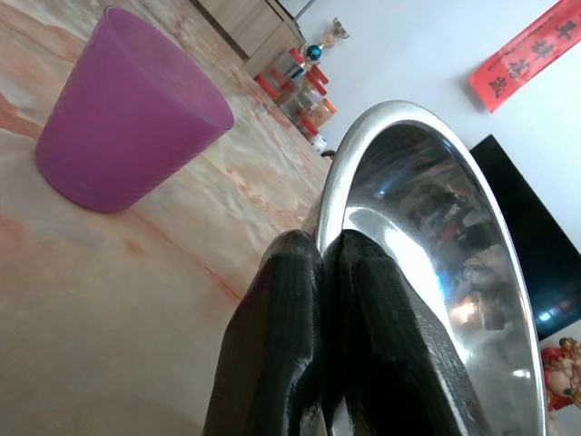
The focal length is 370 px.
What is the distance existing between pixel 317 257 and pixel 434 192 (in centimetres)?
13.9

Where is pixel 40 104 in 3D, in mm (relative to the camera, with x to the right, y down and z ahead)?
(-154, -69, 222)

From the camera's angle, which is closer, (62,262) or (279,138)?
(62,262)

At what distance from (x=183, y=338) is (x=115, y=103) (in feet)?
0.383

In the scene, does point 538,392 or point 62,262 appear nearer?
point 62,262

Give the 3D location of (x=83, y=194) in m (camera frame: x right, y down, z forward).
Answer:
(-0.107, -0.012, 0.187)

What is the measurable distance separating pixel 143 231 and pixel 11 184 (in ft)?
0.225

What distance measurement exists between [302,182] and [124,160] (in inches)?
17.41

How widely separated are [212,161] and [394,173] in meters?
0.232

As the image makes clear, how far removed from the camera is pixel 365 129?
118 millimetres

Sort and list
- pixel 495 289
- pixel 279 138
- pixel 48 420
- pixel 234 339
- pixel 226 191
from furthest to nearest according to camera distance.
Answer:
pixel 279 138
pixel 226 191
pixel 495 289
pixel 48 420
pixel 234 339

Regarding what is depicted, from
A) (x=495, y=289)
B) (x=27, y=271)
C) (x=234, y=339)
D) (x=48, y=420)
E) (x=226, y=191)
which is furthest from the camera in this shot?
(x=226, y=191)

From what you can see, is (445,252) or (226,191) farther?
(226,191)

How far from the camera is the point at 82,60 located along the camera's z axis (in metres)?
0.163

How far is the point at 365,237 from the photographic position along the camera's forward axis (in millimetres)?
92

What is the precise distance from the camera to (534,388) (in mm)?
200

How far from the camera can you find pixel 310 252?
81 millimetres

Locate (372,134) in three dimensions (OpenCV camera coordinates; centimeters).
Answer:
(2.5, -2.7, 11.9)

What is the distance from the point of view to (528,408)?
0.196m

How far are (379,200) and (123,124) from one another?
12.7 cm

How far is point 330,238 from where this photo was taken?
9.0cm

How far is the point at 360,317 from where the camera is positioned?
0.218ft

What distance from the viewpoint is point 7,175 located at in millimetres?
171
